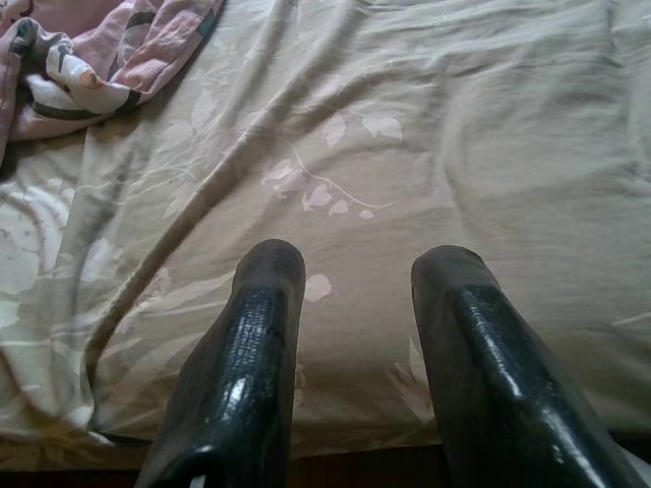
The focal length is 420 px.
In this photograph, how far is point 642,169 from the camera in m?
0.29

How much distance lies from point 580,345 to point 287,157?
0.26m

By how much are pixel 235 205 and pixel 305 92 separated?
12.9 centimetres

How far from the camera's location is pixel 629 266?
26.5cm

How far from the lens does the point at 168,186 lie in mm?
370

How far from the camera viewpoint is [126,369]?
1.028 feet

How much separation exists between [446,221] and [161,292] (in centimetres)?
22.9

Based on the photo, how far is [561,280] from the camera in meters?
0.27

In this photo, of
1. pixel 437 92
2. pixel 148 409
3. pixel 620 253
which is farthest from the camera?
pixel 437 92

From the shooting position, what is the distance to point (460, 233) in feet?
0.98

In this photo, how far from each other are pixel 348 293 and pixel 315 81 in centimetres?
21.0

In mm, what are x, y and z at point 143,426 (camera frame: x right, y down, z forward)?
(-139, 143, 315)

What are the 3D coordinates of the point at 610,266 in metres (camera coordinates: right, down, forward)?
(0.189, 0.017, 0.267)

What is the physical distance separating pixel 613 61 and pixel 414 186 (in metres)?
0.20

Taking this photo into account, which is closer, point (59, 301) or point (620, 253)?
point (620, 253)

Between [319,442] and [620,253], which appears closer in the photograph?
[620,253]

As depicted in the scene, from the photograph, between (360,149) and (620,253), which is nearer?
(620,253)

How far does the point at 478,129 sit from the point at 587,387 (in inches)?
8.01

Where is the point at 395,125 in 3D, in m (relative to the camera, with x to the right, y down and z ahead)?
(0.061, -0.099, 0.351)

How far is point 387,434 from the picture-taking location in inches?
11.88

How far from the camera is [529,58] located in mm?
350

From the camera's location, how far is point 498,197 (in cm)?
30.4

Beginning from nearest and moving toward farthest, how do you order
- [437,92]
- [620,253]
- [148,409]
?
[620,253]
[148,409]
[437,92]
